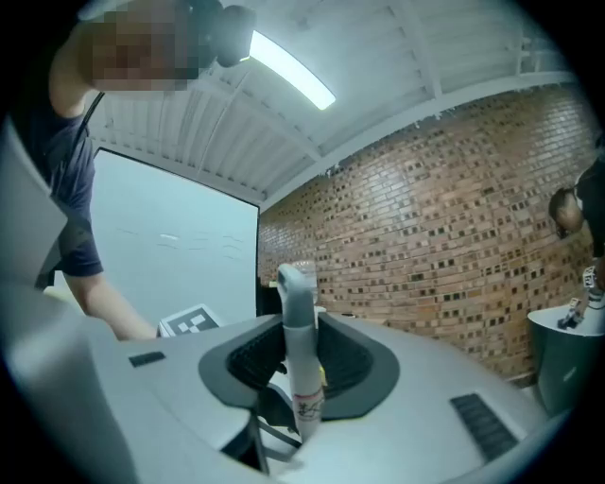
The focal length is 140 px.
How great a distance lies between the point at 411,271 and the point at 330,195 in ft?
3.68

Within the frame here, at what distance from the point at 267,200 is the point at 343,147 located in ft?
5.49

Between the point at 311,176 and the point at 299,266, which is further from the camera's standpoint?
the point at 311,176

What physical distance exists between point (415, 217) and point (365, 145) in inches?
38.30

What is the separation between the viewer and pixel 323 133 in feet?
5.20

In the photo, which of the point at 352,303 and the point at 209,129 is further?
the point at 209,129

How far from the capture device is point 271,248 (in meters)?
2.24

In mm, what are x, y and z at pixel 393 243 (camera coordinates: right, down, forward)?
(739, 33, 1021)

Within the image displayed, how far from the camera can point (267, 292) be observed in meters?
1.72

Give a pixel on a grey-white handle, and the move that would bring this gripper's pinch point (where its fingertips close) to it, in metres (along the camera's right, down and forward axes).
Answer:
[301, 331], offset (0.007, 0.011, -0.018)

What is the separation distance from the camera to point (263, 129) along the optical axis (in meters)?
1.49

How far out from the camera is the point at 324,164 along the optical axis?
5.634ft

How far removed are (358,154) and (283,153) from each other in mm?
1090

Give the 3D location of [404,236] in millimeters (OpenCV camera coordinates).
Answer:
(800, -19, 968)

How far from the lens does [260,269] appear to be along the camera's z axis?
94.11 inches

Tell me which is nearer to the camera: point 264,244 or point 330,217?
point 330,217

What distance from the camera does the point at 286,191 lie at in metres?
2.22

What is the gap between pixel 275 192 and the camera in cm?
247.5
